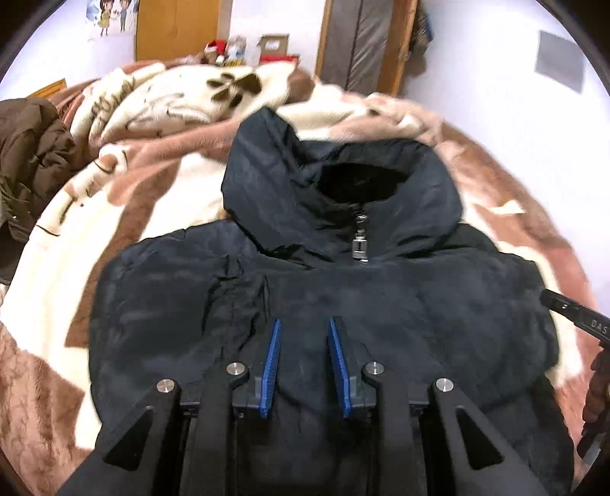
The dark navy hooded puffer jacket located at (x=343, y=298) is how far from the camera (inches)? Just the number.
6
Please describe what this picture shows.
A dark padded jacket with a high collar lies on a brown and cream patterned blanket in a room, with gripper fingers reaching towards it from the bottom and part of another handheld device visible at the right edge.
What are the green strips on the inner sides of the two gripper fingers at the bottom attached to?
The strips are blue rather than green, and they are attached to the black gripper fingers.
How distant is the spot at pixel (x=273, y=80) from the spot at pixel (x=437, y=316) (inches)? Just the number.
22
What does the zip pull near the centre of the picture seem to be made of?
It seems to be made of shiny metal.
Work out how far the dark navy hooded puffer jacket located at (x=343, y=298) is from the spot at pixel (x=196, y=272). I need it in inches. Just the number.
4
